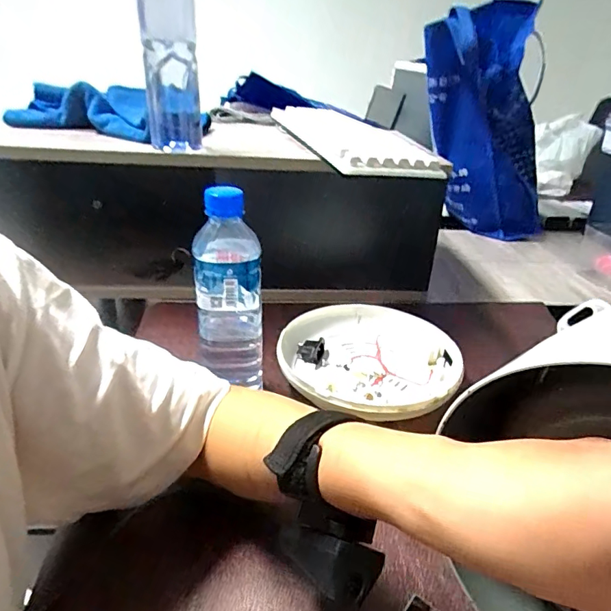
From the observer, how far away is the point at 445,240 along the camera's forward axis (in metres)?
1.017

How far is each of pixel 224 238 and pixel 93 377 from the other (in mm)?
211

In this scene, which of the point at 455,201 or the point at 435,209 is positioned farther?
the point at 455,201

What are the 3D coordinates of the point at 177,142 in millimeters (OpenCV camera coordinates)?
(-163, -206, 638)

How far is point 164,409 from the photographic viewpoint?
1.062 ft

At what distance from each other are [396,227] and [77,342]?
1.528 feet

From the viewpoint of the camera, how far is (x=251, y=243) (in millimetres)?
469

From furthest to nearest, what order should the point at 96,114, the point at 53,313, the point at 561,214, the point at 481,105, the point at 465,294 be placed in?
the point at 561,214, the point at 481,105, the point at 465,294, the point at 96,114, the point at 53,313

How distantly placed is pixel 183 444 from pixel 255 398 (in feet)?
0.194

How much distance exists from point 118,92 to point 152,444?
24.31 inches

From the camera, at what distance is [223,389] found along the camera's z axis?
353 millimetres

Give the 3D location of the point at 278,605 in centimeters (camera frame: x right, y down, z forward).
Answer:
(-1.8, 20.2, 31.0)

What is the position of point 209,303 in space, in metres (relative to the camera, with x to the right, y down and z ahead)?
(-0.085, -0.001, 0.433)

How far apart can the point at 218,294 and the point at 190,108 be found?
325mm

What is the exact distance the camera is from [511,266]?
0.925 m

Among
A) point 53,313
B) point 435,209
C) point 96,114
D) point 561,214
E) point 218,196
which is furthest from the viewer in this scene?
point 561,214

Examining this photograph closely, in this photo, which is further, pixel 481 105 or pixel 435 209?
pixel 481 105

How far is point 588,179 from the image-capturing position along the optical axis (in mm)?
1408

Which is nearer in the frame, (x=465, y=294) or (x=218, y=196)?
(x=218, y=196)

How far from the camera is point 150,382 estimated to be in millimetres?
324

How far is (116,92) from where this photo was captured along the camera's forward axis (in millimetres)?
750

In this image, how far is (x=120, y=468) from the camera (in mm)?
310

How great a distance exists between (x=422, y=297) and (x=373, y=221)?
157 millimetres
